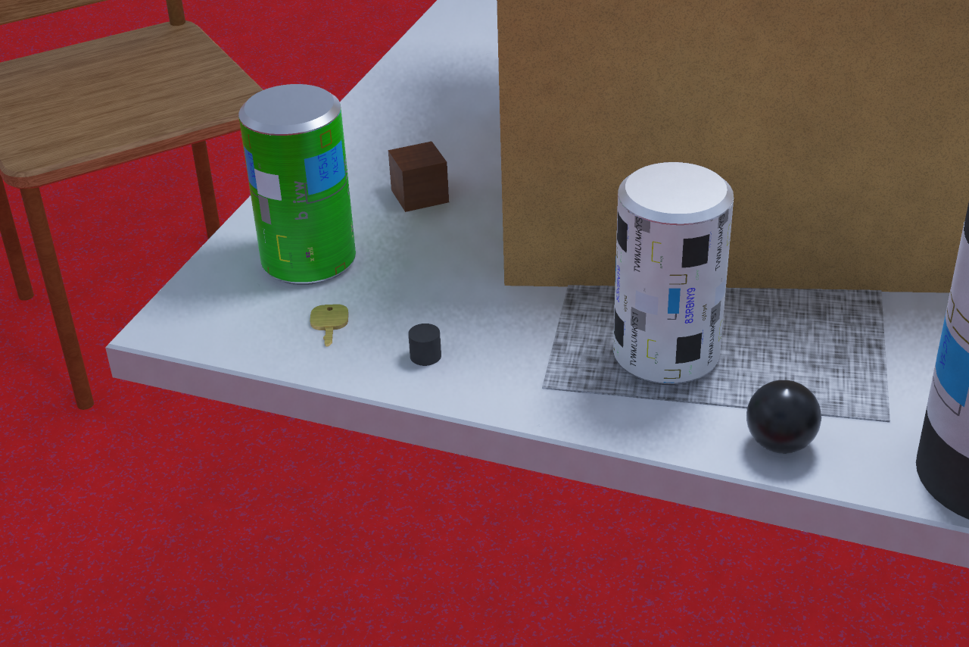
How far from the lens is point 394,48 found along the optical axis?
48.89 inches

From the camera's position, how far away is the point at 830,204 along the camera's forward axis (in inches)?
34.60

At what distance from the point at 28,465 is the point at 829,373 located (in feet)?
5.536

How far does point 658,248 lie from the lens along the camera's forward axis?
78.0 cm

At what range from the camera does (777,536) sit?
80.61 inches

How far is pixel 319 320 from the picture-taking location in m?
0.904

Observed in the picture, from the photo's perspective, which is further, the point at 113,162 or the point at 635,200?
the point at 113,162

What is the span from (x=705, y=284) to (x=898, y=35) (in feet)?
0.610

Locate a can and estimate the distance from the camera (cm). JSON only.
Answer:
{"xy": [298, 182], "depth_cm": 89.1}

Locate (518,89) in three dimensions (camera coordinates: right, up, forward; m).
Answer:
(0.021, 0.144, 0.847)

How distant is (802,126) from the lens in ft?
2.781

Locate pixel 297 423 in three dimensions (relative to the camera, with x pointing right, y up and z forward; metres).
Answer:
(-0.310, -0.165, 2.292)

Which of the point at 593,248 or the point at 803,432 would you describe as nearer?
the point at 803,432

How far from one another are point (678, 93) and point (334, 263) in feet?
0.851

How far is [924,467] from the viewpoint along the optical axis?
0.760 metres

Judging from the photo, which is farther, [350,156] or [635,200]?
[350,156]

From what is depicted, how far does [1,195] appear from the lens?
8.126 feet

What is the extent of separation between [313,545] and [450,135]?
109.4 cm
